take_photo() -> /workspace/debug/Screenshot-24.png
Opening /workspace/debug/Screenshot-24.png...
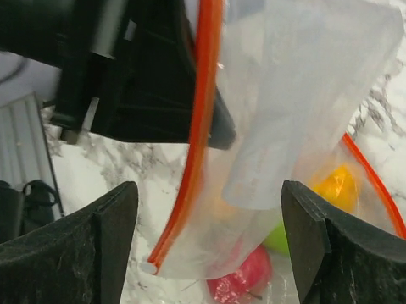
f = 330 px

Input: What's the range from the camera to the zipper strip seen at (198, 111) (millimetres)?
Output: 173
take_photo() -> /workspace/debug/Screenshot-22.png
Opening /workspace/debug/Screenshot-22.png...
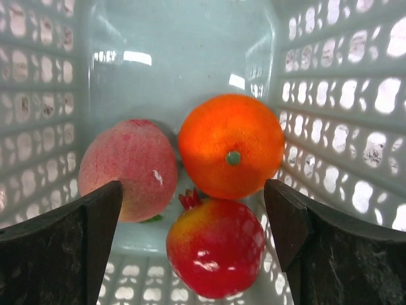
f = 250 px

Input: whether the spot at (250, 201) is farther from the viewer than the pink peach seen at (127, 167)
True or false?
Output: true
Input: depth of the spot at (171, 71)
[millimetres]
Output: 204
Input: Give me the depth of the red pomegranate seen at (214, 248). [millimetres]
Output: 164
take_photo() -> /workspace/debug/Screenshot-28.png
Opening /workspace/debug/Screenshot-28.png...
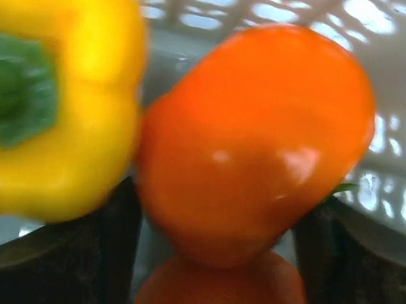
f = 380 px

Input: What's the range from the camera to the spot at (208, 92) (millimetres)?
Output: 107
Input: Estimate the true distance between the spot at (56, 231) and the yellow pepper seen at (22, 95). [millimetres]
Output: 33
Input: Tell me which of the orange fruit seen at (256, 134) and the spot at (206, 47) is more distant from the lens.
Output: spot at (206, 47)
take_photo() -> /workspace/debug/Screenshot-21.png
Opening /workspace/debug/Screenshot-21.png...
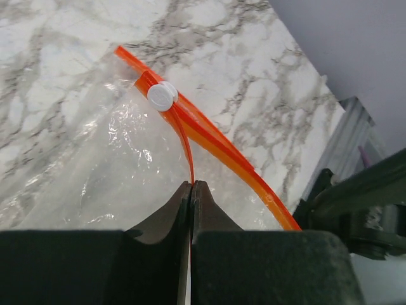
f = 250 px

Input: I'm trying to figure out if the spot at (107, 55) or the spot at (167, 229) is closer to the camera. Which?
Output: spot at (167, 229)
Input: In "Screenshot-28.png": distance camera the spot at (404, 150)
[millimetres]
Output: 193
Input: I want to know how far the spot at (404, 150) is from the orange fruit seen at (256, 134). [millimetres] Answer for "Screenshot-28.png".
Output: 130
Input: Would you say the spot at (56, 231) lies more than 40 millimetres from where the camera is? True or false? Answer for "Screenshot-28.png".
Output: true
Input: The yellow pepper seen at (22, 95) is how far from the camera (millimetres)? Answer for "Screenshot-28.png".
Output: 89
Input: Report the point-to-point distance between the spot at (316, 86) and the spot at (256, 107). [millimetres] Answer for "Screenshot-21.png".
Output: 180
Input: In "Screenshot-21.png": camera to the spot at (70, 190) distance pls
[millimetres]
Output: 262
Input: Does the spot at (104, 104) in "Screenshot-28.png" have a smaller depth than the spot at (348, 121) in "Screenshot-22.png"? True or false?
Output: true
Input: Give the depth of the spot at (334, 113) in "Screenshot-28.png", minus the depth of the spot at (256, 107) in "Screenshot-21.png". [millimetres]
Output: -307
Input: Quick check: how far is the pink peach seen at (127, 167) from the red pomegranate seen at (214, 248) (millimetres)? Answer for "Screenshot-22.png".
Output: 77
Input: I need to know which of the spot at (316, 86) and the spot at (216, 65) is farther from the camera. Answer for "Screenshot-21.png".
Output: spot at (316, 86)
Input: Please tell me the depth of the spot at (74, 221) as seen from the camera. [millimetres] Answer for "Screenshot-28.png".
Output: 99
